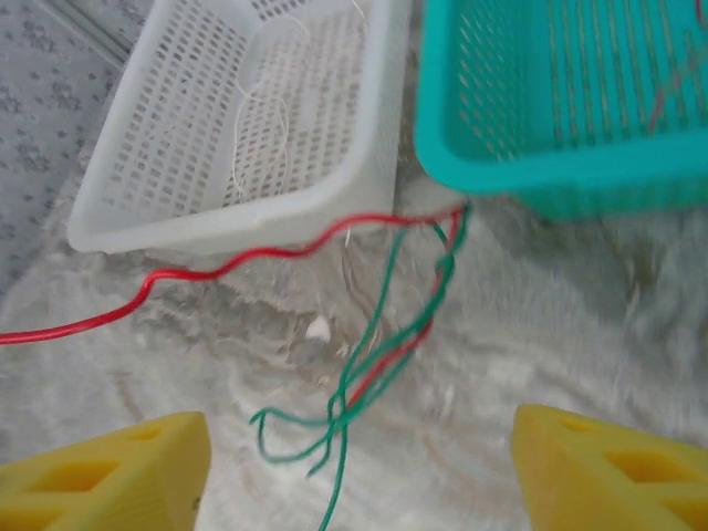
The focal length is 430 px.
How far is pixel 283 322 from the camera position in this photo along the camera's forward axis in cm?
32.6

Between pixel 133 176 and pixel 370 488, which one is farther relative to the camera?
pixel 133 176

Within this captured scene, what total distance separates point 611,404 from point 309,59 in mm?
389

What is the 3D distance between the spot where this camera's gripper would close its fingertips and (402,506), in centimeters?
17.4

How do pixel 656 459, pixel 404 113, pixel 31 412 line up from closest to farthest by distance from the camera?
pixel 656 459, pixel 404 113, pixel 31 412

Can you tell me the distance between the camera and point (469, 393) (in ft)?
0.791

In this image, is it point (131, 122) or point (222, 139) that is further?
point (222, 139)

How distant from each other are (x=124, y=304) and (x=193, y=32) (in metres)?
0.284

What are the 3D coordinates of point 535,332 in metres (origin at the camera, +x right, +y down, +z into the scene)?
(0.099, 0.036, 0.236)

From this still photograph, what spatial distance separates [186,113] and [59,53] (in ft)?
1.475

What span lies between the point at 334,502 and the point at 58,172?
695 mm

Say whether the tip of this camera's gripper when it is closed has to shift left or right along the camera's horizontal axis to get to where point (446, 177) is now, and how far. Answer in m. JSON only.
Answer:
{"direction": "right", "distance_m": 0.036}

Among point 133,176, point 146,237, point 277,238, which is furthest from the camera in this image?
point 133,176

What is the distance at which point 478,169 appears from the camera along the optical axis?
16.9 centimetres

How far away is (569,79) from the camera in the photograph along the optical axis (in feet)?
0.921

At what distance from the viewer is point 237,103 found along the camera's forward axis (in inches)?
17.83

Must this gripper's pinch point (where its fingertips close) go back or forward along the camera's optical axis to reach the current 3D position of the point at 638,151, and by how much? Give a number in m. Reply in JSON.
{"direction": "forward", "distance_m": 0.048}

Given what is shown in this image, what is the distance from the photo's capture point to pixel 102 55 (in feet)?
2.396

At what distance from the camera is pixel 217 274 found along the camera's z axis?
38.0cm

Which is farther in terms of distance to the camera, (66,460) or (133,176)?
(133,176)

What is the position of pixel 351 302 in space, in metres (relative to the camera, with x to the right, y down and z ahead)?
(-0.003, 0.026, 0.303)

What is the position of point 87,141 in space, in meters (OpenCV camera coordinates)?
(-0.404, -0.189, 0.646)

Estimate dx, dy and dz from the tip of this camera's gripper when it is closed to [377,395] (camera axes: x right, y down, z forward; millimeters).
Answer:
(13, 45, 174)

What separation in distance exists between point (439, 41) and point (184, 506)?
21.0 cm

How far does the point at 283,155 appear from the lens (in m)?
0.390

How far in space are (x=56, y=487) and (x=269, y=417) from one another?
0.243 m

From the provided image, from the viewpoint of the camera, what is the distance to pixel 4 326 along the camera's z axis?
0.550 metres
